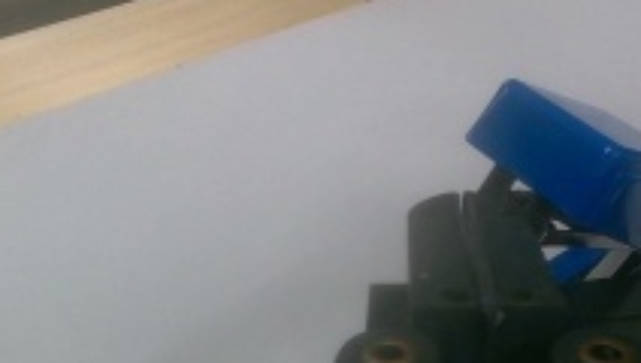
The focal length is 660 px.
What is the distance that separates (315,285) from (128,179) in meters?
0.079

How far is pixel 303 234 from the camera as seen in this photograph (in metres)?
0.214

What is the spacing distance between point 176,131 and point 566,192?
0.610ft

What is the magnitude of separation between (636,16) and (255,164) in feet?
0.713

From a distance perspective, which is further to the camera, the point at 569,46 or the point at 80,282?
the point at 569,46

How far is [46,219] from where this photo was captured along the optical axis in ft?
0.721

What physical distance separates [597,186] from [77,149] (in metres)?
0.201

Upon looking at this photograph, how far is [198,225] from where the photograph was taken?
218mm

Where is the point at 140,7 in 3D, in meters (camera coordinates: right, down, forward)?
(-0.095, -0.093, 0.369)

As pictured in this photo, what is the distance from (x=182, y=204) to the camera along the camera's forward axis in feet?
0.737

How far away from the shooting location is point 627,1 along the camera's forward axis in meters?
0.333

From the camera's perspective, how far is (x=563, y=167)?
9.0 centimetres

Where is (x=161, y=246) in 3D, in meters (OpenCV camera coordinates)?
(-0.048, 0.020, 0.210)

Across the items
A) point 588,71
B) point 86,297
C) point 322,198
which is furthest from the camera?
point 588,71

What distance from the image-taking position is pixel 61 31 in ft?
1.144

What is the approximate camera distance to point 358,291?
196 millimetres

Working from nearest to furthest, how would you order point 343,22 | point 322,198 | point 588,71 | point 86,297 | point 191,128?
point 86,297, point 322,198, point 191,128, point 588,71, point 343,22

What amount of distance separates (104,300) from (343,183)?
86 millimetres

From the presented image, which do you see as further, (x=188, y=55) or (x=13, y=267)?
(x=188, y=55)

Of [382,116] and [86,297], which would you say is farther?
[382,116]

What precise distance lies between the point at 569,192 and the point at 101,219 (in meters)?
0.167

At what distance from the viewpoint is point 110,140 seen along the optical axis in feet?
0.815

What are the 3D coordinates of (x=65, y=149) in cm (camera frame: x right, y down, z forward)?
(-9.0, -1.1, 24.5)
